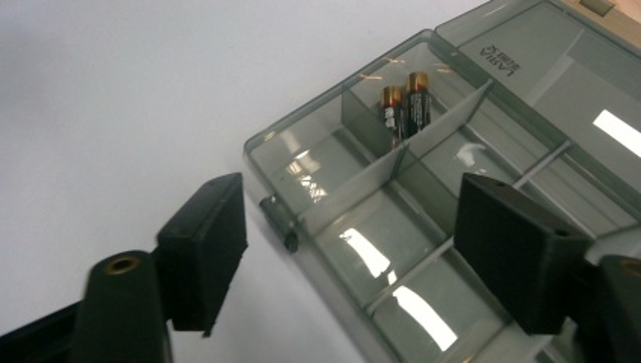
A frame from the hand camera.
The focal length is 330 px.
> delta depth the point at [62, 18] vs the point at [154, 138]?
4.8 centimeters
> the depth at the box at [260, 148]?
17.1 centimeters
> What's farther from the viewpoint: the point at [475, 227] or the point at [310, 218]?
The point at [310, 218]
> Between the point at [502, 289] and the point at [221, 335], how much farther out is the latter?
8.8 centimeters
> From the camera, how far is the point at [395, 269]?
17.7 centimeters
